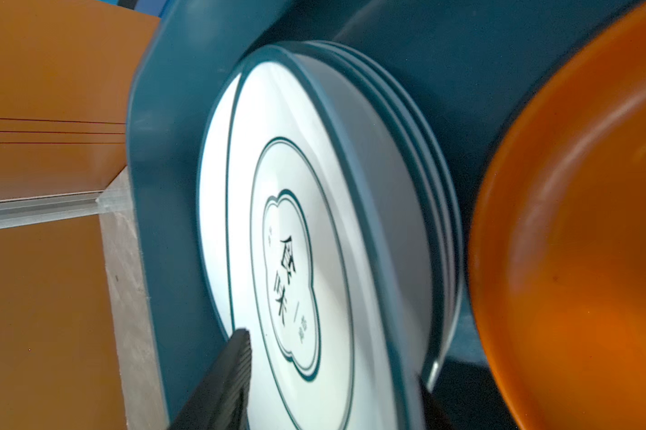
From the wrist camera view, is the orange plate at 612,249 on the gripper's left side?
No.
Going by the picture from the wrist, should the gripper shift up or shift down to point at the orange plate at 612,249?
Up.
How far back from the lens is the orange plate at 612,249?
Roughly 9 cm.
